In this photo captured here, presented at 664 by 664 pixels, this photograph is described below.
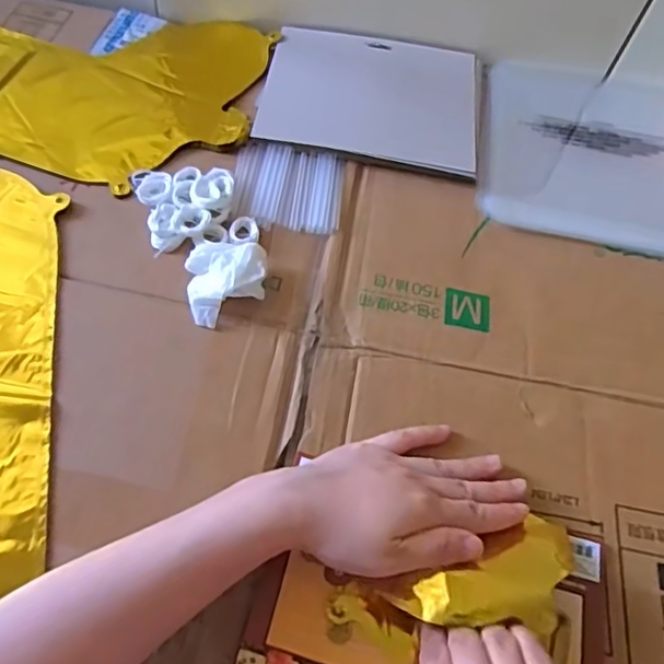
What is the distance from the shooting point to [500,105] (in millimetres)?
601

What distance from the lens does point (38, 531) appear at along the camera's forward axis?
1.197ft

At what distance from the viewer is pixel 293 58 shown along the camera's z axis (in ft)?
1.921

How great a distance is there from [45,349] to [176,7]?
0.398m

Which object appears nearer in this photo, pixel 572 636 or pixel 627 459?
pixel 572 636

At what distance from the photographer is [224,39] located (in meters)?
0.600

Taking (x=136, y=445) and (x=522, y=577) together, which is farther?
(x=136, y=445)

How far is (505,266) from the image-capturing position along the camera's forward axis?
0.499 m

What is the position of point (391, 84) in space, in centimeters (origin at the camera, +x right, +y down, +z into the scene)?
(5.6, -23.7, 58.6)

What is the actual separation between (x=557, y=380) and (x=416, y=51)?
35.8 cm

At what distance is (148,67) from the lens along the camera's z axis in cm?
57.3

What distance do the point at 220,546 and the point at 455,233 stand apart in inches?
12.19

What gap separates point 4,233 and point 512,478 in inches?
15.53

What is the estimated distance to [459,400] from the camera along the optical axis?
440 millimetres

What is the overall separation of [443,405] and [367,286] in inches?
4.14

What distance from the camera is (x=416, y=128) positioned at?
0.562 m

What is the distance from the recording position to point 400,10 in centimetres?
64.9

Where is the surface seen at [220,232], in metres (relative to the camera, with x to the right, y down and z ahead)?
(-0.087, -0.079, 0.478)

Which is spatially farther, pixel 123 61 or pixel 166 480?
pixel 123 61

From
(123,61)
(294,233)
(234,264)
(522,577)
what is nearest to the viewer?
(522,577)

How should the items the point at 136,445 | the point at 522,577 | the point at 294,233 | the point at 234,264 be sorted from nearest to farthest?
the point at 522,577
the point at 136,445
the point at 234,264
the point at 294,233

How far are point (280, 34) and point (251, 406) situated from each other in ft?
1.291

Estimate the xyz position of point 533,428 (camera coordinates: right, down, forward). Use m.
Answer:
(0.134, 0.063, 0.436)
